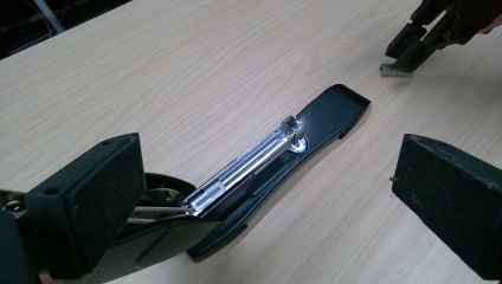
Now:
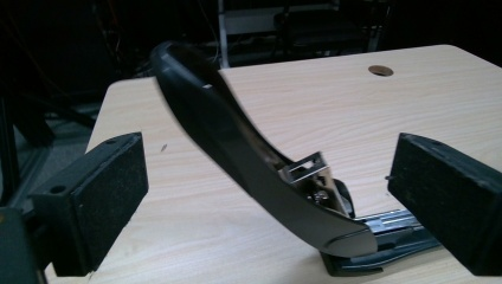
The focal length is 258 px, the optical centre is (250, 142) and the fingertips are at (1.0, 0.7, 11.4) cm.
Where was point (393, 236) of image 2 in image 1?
[241, 188]
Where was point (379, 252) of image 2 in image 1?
[236, 210]
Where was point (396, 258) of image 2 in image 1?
[256, 205]
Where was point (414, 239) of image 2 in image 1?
[267, 178]
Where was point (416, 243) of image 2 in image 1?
[270, 179]
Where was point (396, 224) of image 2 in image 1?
[235, 178]
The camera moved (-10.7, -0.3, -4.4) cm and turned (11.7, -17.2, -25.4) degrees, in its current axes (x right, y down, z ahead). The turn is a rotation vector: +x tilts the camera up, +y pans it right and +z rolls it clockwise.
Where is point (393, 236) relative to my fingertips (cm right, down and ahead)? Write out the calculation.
Same point in image 1: (241, 188)
Lens distortion: small
With the camera's turn undone = (241, 188) rotated by (-11.7, 17.2, 25.4) degrees = (286, 254)
Disparity in x = 286 - 393 = -107 px
Pixels from centre = 286 - 250 = 36 px
Depth = (focal length × move right - pixels from centre × move ahead) / disparity = (258 × (-10.7) - 36 × (-4.4)) / (-107) = (-2760.6 - (-158.4)) / (-107) = -2602.2 / (-107) = 24.3 cm
Right of the camera = (x - centre x) × depth / focal length = (393 - 250) × 24.3 / 258 = 13.5 cm
Down from the camera = (y - centre y) × depth / focal length = (236 - 142) × 24.3 / 258 = 8.9 cm
From the fingertips = (right, down, depth) - fingertips = (13.5, 8.9, 24.3) - (1.0, 0.7, 11.4) = (12.5, 8.2, 12.9) cm
Is that point where the fingertips would close? no
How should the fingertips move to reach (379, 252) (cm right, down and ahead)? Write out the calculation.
Same point in image 1: (236, 210)
Lens distortion: small
With the camera's turn undone = (236, 210) rotated by (-11.7, 17.2, 25.4) degrees = (271, 274)
Disparity in x = 271 - 379 = -108 px
Pixels from centre = 271 - 250 = 21 px
Depth = (focal length × move right - pixels from centre × move ahead) / disparity = (258 × (-10.7) - 21 × (-4.4)) / (-108) = (-2760.6 - (-92.4)) / (-108) = -2668.2 / (-108) = 24.7 cm
Right of the camera ≈ 12.4 cm
Down from the camera ≈ 10.7 cm
From the fingertips = (right, down, depth) - fingertips = (12.4, 10.7, 24.7) - (1.0, 0.7, 11.4) = (11.4, 10.0, 13.3) cm
Is that point where the fingertips would close? no
